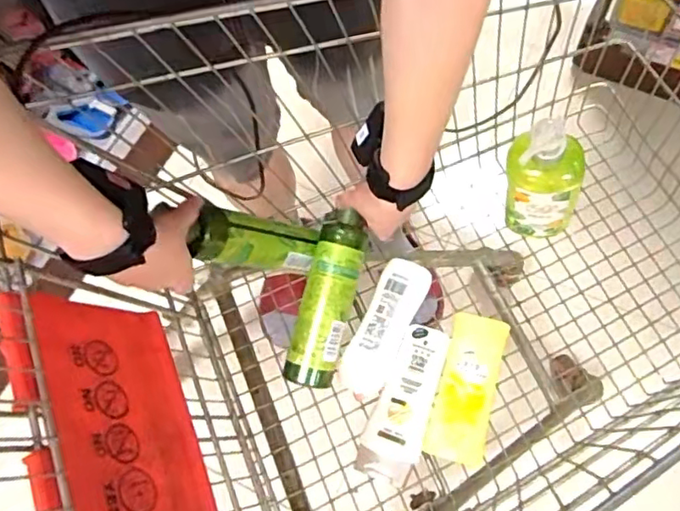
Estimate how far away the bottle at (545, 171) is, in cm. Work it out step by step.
Edges: (545, 119), (545, 237)
True size ≈ 13.2 cm
Size in the image = 237 - 119 = 118 px
Focal length ≈ 570 px
Depth = focal length × true size / size in the image = 570 × 13.2 / 118 = 63.8 cm
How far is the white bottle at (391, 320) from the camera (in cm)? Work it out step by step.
Edges: (417, 263), (354, 395)
True size ≈ 17.7 cm
Size in the image = √((417 - 354)² + (395 - 263)²) = 146 px
Depth = focal length × true size / size in the image = 570 × 17.7 / 146 = 69.1 cm
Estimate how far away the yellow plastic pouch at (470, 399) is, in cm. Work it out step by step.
Edges: (485, 317), (450, 462)
True size ≈ 17.0 cm
Size in the image = √((485 - 450)² + (462 - 317)²) = 149 px
Depth = focal length × true size / size in the image = 570 × 17.0 / 149 = 65.0 cm
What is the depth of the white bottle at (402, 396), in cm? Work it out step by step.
Edges: (439, 329), (377, 478)
True size ≈ 18.7 cm
Size in the image = √((439 - 377)² + (478 - 329)²) = 161 px
Depth = focal length × true size / size in the image = 570 × 18.7 / 161 = 66.2 cm
